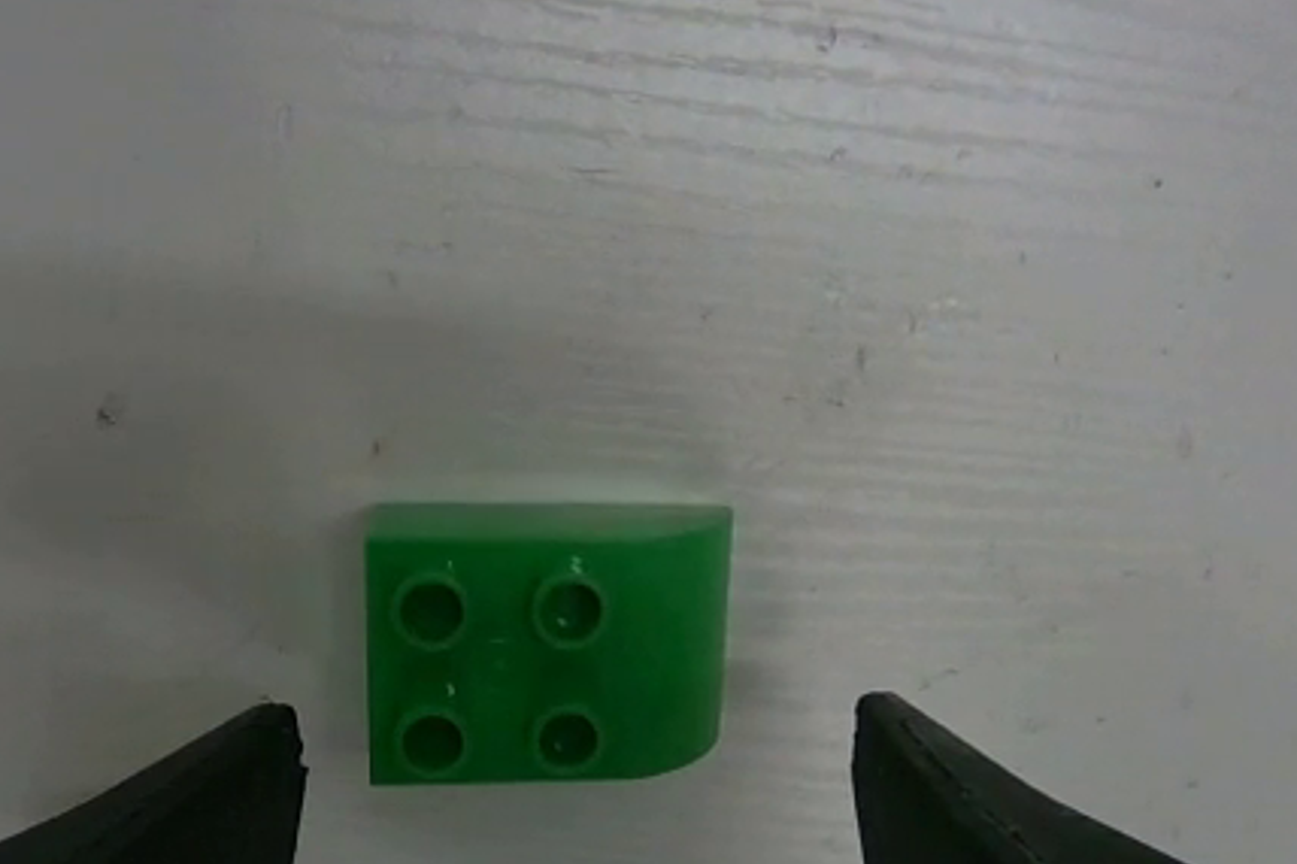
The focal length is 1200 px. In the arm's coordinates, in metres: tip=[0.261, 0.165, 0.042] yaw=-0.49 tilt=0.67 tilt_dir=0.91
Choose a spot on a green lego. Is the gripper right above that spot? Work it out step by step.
Green lego: pixel (546, 638)
Going straight down, the gripper lands at: (576, 724)
Gap right in the picture ≈ -0.003 m
Gap up in the picture ≈ 0.013 m
Picture right, in the arm's axes = (cos(yaw), sin(yaw)) = (cos(-0.49), sin(-0.49)) = (0.882, -0.471)
Picture up, in the arm's axes = (-sin(yaw), cos(yaw)) = (0.471, 0.882)
Move = gap right · picture right + gap up · picture up = -0.003 · (0.882, -0.471) + 0.013 · (0.471, 0.882) = (0.003, 0.013) m
New position = tip + move = (0.261, 0.165) + (0.003, 0.013) = (0.264, 0.178) m
Length of the move = √(0.003² + 0.013²) = 0.013 m
Lined up (within 0.02 m)? 0.013 < 0.02, so yes
